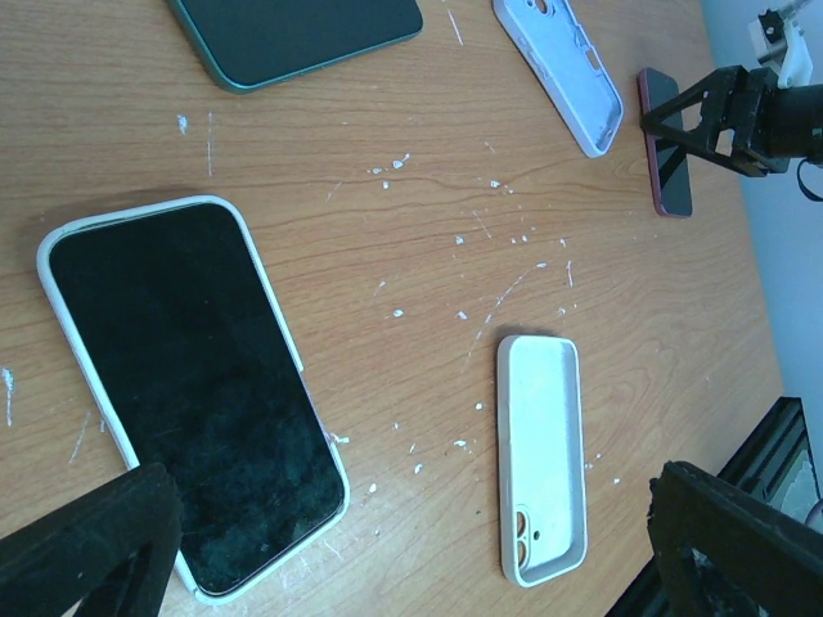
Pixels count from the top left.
If the gripper closed right now aiming at the phone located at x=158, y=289, on which side of the phone, from the camera's view, would the gripper close, left or right?
right
If I rotate the picture 270 degrees clockwise, is the gripper above or below the phone?
above
